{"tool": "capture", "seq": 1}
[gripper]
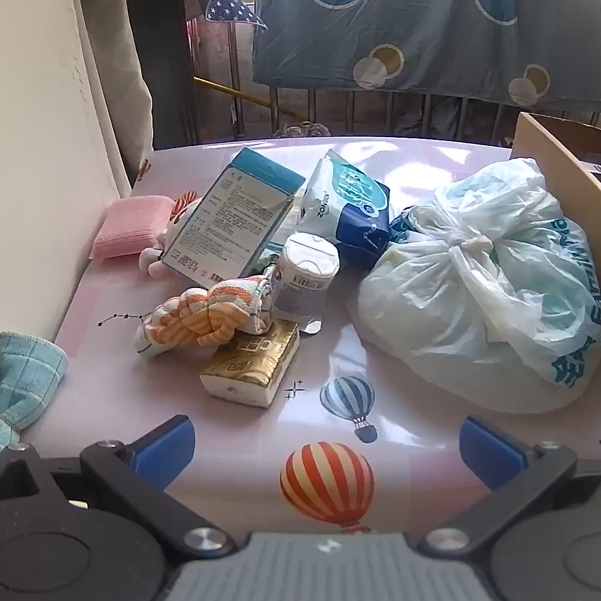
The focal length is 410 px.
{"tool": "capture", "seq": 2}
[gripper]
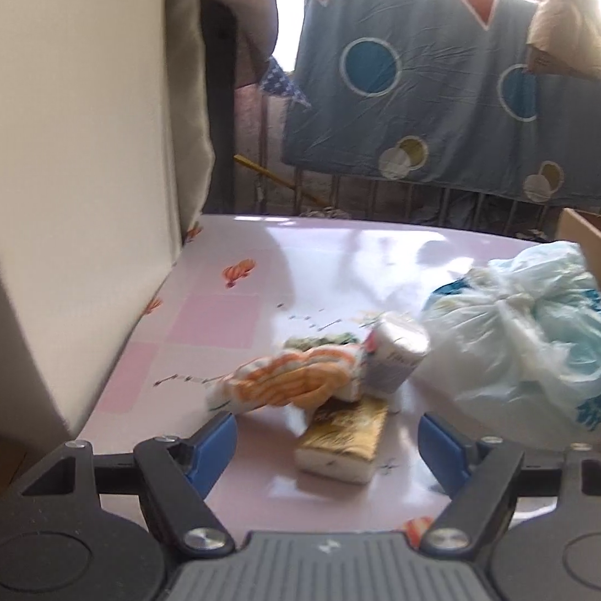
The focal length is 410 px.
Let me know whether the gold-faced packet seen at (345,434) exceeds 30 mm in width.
Yes.
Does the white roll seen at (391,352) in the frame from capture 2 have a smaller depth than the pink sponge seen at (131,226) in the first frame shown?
Yes.
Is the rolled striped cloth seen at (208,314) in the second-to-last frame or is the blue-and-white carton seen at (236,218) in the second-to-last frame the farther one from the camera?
The blue-and-white carton.
